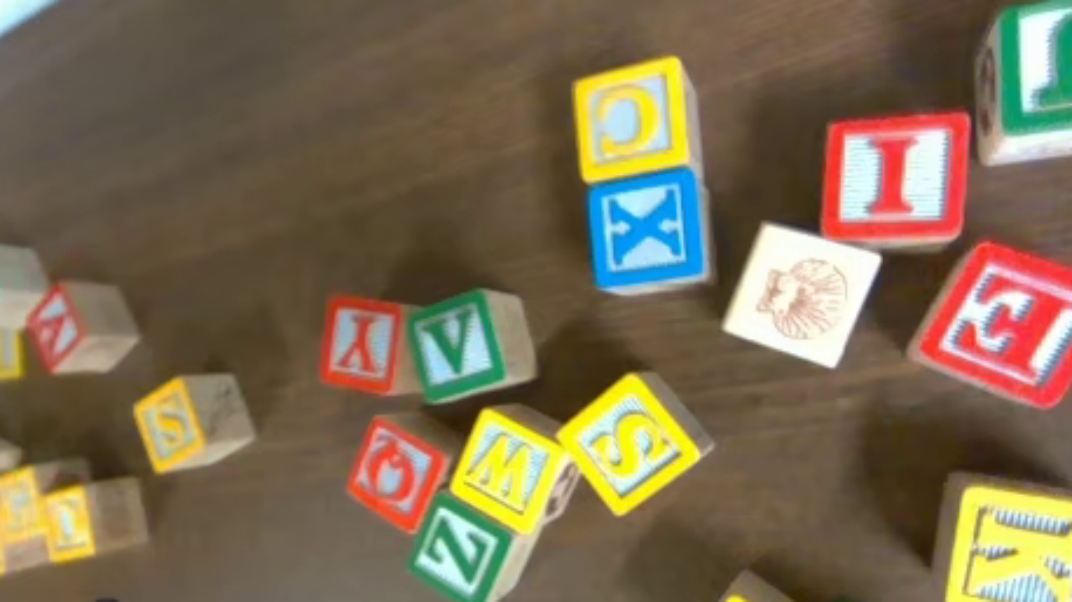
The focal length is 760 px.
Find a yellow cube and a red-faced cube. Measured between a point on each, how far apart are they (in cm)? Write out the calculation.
Yellow cube: pixel (1028, 542), depth ≈ 17.5 cm
Red-faced cube: pixel (1024, 312), depth ≈ 17.5 cm
Offset in the image plane ≈ 5.3 cm
Depth offset = 17.5 - 17.5 = 0.0 cm
Straight-line distance = sqrt(offset in the image plane^2 + depth offset^2) = sqrt(5.3^2 + 0.0^2) = 5.3 cm
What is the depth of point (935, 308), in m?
0.188
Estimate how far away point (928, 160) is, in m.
0.184
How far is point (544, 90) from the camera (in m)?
0.261
